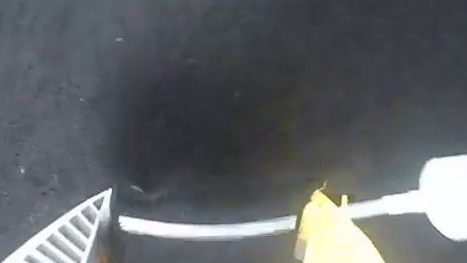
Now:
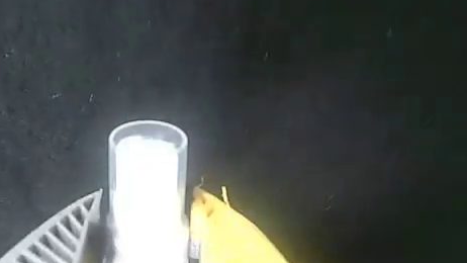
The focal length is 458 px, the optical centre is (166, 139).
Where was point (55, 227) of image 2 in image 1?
on the gripper
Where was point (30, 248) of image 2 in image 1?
on the gripper
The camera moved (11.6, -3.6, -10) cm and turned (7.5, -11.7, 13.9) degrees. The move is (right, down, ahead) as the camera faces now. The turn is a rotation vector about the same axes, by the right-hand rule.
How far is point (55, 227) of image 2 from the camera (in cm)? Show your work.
Same point in image 1: it moves with the camera, so can't triangulate
Depth ≈ 11.4 cm
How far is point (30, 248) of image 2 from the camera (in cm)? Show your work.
Same point in image 1: it moves with the camera, so can't triangulate
Depth ≈ 10.5 cm
